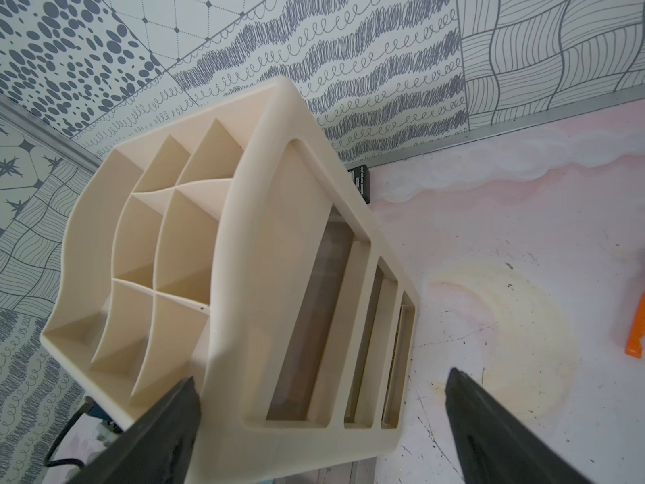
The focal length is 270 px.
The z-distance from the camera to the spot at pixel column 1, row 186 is 53.6 centimetres.
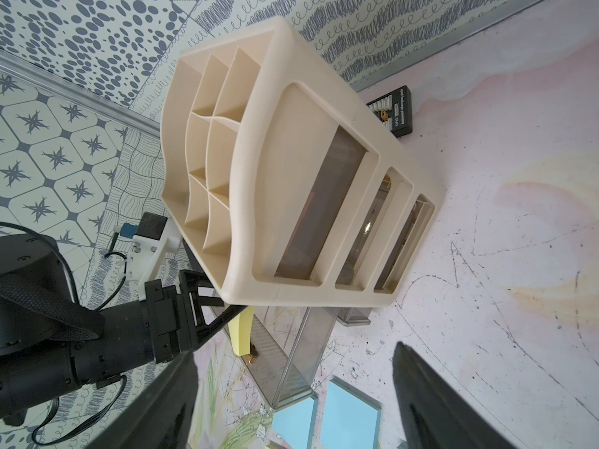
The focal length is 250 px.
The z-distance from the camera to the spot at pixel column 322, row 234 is 21.9 centimetres.
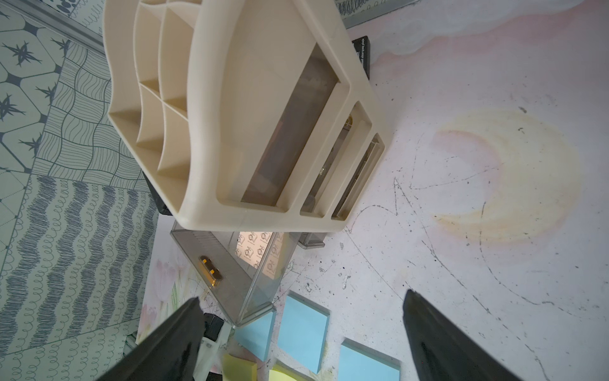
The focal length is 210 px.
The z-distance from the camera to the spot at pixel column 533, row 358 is 21.1 centimetres.
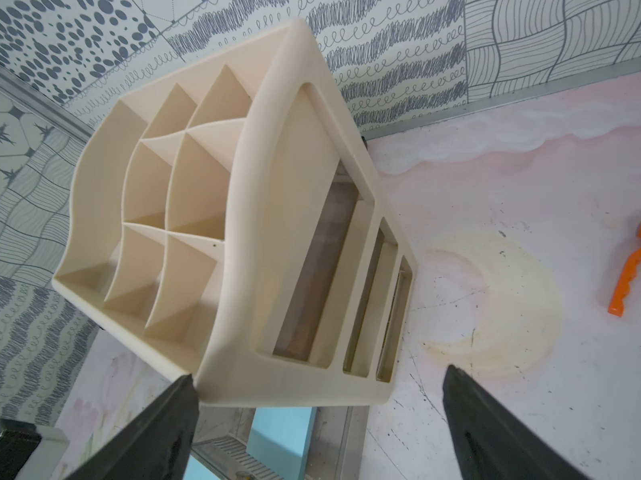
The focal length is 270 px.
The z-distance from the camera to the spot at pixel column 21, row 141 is 55.5 centimetres.
